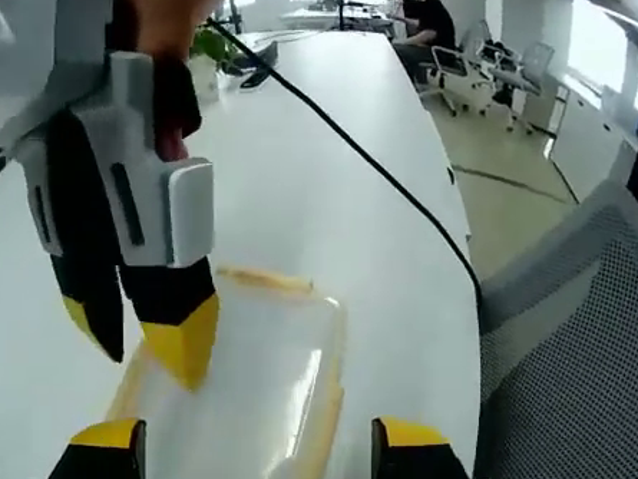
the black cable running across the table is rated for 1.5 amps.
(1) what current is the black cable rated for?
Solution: the black cable is rated for 1.5 amps.
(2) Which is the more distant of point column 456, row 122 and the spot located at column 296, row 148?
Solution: Point column 456, row 122.
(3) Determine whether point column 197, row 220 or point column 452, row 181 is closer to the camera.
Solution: Point column 197, row 220.
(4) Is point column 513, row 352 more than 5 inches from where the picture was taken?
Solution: Yes.
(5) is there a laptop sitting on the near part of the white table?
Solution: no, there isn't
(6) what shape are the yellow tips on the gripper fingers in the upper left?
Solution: pointed, tapering to a tip
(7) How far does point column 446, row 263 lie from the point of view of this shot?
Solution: 11.0 inches.
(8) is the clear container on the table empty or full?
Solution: it looks empty
